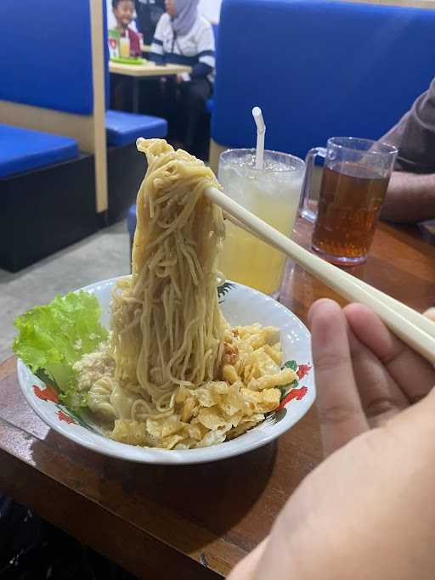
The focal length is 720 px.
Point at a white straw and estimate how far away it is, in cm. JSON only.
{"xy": [259, 137], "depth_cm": 63.1}
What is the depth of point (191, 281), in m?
0.546
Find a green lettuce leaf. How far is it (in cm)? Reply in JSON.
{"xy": [60, 339], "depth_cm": 55.0}
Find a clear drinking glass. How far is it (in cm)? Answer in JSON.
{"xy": [268, 206], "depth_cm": 64.8}
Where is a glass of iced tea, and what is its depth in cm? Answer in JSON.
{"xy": [347, 196], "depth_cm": 72.2}
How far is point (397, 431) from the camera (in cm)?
36.9
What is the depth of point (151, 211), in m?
0.521
